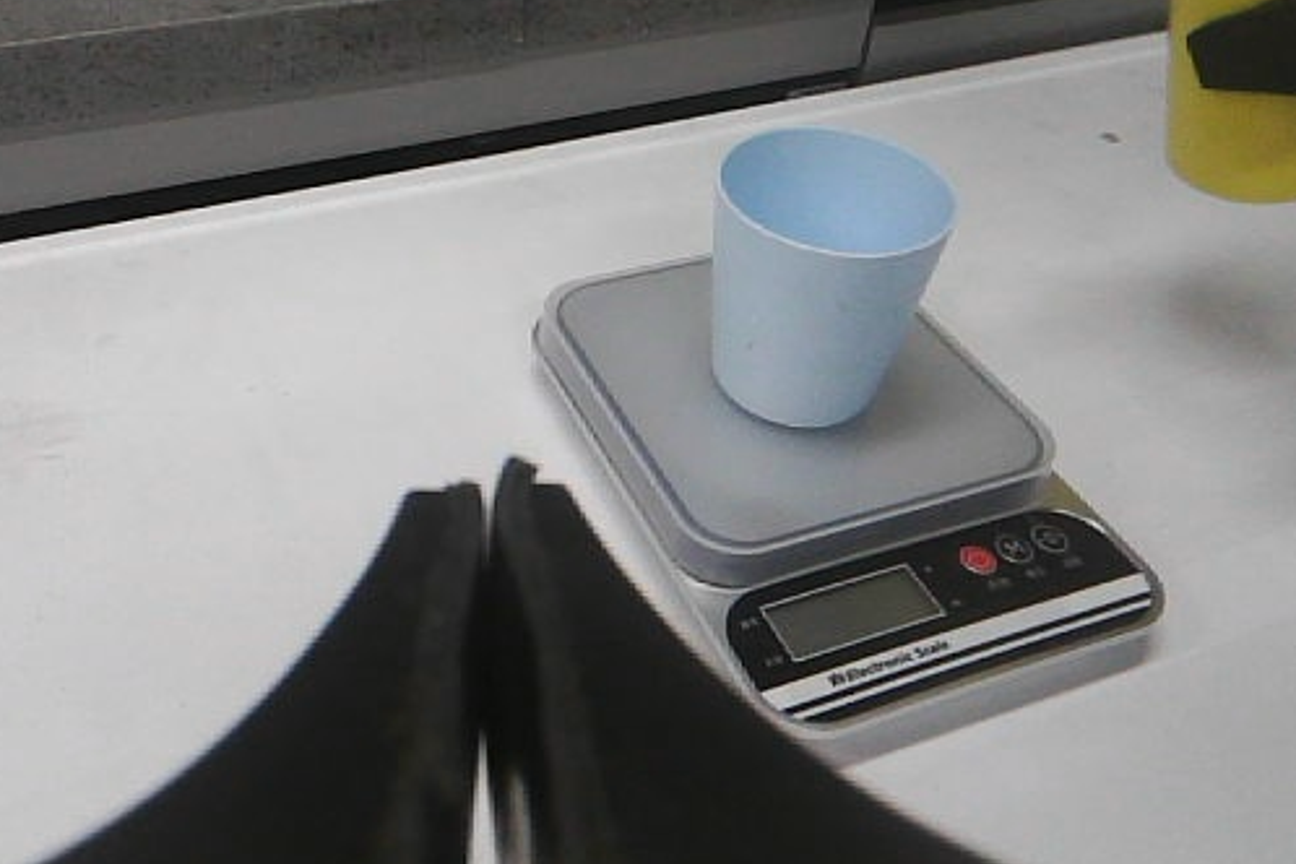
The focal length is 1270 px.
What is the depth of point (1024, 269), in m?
0.579
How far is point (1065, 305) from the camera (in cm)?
55.5
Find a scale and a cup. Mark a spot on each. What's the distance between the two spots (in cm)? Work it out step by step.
Scale: pixel (849, 490), depth ≈ 41.7 cm
Cup: pixel (826, 277), depth ≈ 38.8 cm
Gap across the image ≈ 7.1 cm
Depth gap = 41.7 - 38.8 = 2.9 cm
Distance = √(gap across the image² + depth gap²) = √(7.1² + 2.9²) = 7.7 cm
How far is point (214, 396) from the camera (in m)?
0.497
